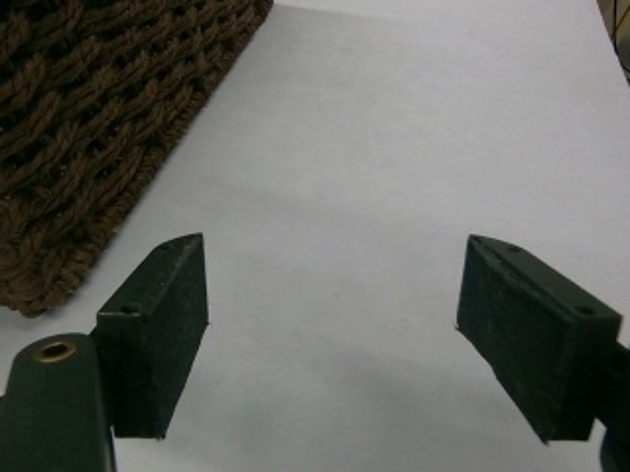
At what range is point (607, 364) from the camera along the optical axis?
6.8cm

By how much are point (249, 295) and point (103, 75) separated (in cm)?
9.0

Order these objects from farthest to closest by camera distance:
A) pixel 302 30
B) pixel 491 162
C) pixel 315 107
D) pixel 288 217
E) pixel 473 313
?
pixel 302 30 → pixel 315 107 → pixel 491 162 → pixel 288 217 → pixel 473 313

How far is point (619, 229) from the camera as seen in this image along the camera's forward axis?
179mm

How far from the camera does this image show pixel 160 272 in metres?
0.078

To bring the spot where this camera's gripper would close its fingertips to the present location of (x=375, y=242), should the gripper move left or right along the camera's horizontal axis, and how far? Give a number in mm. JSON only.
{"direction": "right", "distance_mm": 20}

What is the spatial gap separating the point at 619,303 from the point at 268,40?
23.4 centimetres

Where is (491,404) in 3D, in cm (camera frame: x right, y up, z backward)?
(5.3, -5.1, -13.1)

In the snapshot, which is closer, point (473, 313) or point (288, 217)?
point (473, 313)

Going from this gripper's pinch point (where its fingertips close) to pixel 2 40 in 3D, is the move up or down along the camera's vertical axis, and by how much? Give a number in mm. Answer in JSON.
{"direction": "up", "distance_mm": 54}

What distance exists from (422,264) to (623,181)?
110mm

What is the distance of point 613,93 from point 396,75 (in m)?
0.119

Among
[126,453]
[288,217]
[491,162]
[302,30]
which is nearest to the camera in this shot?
[126,453]

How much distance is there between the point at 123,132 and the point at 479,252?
13.1cm

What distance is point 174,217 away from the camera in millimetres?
174

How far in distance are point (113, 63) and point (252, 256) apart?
84mm

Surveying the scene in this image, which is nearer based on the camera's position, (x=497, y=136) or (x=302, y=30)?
(x=497, y=136)

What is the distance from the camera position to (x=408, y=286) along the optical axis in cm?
15.8

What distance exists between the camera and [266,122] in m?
0.217

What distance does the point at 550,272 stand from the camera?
3.18 inches

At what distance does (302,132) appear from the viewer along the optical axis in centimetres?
21.3

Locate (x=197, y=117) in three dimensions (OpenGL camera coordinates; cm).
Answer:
(-6.0, 6.1, -21.8)

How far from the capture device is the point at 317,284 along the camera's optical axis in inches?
6.16

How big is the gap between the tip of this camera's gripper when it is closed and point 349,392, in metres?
0.046

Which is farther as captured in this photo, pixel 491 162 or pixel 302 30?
pixel 302 30

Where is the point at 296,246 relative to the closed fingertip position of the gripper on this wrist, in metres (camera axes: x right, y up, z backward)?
(-0.011, 0.002, -0.055)

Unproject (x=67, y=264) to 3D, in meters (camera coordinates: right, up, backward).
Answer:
(-0.084, -0.010, -0.141)
